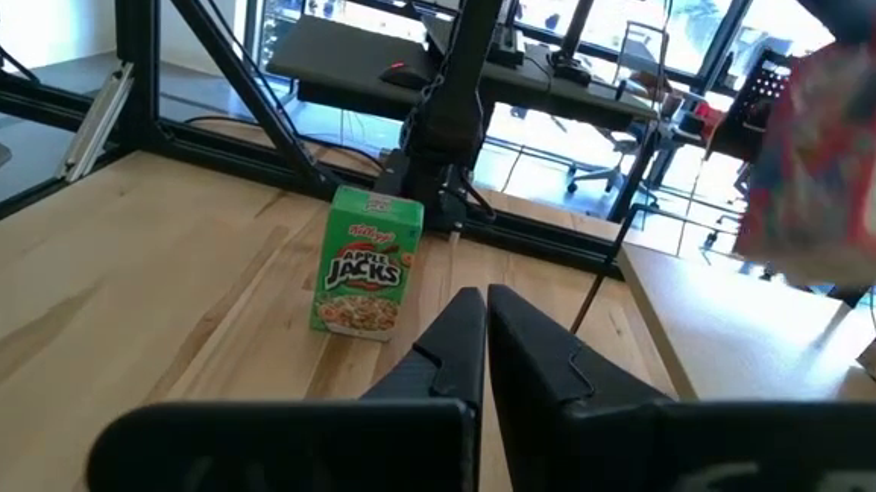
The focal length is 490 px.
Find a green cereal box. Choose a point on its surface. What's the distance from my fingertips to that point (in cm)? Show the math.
Where the fingertips would meet: at (490, 303), depth ~ 10.9 cm
Green cereal box: at (375, 220), depth ~ 38.1 cm
Ahead = object depth - fingertip depth = 38.1 - 10.9 = 27.2 cm
Right of the fingertips ~ -6.3 cm
Down from the fingertips ~ -1.8 cm
Distance = sqrt(ahead**2 + right**2 + down**2) = sqrt(27.2**2 + (-6.3)**2 + (-1.8)**2) = 28.0 cm
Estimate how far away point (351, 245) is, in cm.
39.0
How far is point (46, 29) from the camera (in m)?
2.682
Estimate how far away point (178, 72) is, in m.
3.227
